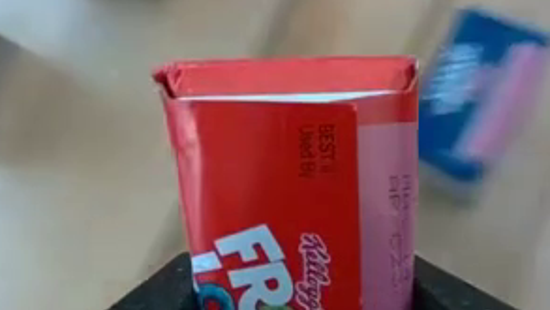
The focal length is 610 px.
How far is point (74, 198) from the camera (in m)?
0.30
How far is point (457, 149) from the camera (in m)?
0.26
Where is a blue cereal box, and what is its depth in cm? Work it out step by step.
Position in the image: (483, 85)
Opposite edges: (435, 181), (514, 23)
Apparent size = √((514 − 435)² + (181 − 23)²) = 177 px
Real size ≈ 7.6 cm
Distance = focal length × real size ÷ apparent size = 610 × 7.6 ÷ 177 = 26.2 cm
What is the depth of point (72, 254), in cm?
29.7
